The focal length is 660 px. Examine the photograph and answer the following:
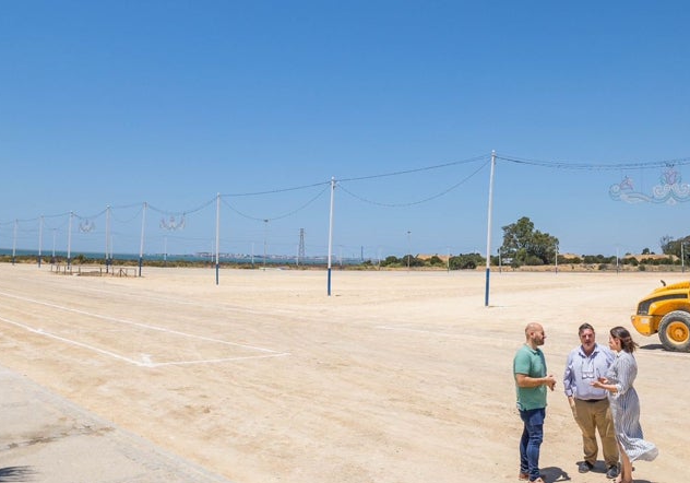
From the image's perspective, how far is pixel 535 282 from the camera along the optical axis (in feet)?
195

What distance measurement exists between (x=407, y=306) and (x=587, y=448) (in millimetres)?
25338

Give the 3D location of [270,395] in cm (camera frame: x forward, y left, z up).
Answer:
(1127, 123, -250)

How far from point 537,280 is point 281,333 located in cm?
4945

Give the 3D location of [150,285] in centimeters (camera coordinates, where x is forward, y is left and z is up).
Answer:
(4946, 1433, -313)

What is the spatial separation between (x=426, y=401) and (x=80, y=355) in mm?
8363

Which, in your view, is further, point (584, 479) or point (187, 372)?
point (187, 372)

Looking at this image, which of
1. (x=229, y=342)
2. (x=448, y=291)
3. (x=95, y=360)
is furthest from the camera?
(x=448, y=291)

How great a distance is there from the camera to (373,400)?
11.0 meters

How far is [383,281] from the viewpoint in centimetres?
6077

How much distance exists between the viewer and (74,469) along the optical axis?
7272 millimetres

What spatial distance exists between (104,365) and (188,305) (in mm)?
17453

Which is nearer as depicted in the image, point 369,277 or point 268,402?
point 268,402

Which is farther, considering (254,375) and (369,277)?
(369,277)

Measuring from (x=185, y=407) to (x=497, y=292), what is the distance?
115ft

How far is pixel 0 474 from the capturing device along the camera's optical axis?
705 centimetres

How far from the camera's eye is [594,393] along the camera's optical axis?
22.6 feet

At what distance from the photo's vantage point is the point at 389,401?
35.7 feet

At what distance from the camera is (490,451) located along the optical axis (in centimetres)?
817

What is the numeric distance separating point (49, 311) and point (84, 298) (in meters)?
7.78

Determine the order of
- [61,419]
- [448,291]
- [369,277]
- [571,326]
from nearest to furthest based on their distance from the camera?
[61,419] < [571,326] < [448,291] < [369,277]

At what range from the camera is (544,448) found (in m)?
8.50

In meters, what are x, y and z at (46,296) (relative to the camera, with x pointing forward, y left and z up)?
(34.33, 15.20, -2.72)
